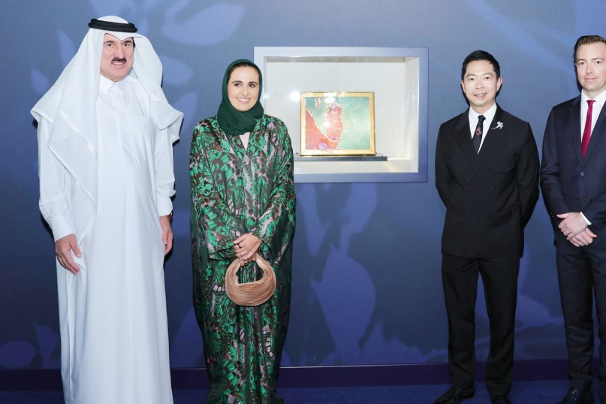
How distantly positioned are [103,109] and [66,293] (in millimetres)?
894

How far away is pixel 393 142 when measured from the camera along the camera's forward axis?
368cm

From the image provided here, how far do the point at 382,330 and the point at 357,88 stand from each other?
1.49 m

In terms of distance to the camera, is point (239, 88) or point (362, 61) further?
point (362, 61)

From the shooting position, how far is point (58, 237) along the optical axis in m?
2.79

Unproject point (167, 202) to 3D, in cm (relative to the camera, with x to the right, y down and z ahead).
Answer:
(-69, 0, 307)

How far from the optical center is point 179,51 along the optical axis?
3.33 m

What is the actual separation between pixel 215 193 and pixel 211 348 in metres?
0.79

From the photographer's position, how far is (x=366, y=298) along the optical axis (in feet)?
11.5

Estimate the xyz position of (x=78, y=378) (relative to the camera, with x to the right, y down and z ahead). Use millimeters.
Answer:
(-1030, 810, 2840)

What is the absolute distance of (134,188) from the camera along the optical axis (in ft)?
9.17

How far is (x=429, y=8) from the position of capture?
10.9 feet

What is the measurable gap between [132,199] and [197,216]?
0.33m

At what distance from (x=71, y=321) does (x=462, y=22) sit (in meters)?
2.60

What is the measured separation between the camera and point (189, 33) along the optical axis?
332 centimetres

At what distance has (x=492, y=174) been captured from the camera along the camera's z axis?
2.96m

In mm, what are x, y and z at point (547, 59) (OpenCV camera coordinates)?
(1438, -834, 3330)

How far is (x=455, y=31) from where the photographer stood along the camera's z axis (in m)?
3.32

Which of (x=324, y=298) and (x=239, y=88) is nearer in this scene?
(x=239, y=88)

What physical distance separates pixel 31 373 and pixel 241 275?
149cm

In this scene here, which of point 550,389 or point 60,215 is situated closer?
point 60,215
